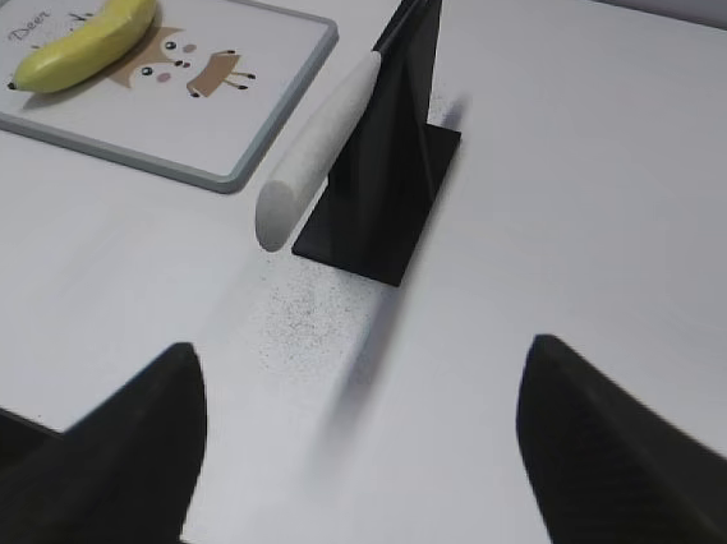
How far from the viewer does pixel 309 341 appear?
0.392 m

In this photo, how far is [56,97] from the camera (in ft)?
1.676

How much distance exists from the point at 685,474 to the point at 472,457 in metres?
0.289

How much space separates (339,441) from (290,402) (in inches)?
1.45

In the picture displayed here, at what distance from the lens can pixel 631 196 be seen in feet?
1.519

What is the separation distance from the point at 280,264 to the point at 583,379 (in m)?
0.340

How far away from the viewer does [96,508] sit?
0.245ft

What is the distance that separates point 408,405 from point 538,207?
0.604ft

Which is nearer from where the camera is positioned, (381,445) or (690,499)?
(690,499)

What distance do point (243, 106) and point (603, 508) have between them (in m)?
0.472

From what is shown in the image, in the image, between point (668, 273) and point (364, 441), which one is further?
point (668, 273)

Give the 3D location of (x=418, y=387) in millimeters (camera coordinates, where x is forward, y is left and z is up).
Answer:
(375, -33, -69)

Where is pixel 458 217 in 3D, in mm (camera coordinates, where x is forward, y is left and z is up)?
(451, -68, 39)

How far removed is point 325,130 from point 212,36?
0.330m

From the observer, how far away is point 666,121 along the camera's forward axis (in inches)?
20.06

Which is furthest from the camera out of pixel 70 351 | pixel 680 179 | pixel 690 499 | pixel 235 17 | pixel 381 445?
pixel 235 17

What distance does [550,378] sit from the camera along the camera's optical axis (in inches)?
4.07

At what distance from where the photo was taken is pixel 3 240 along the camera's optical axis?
43.4 cm

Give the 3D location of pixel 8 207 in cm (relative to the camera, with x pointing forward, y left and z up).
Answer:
(45.0, 25.1, 4.6)

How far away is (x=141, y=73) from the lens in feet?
1.739

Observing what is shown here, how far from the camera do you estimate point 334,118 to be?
0.295 m

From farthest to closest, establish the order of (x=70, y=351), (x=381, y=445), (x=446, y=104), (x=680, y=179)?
(x=446, y=104) → (x=680, y=179) → (x=70, y=351) → (x=381, y=445)

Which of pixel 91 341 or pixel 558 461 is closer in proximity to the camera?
pixel 558 461
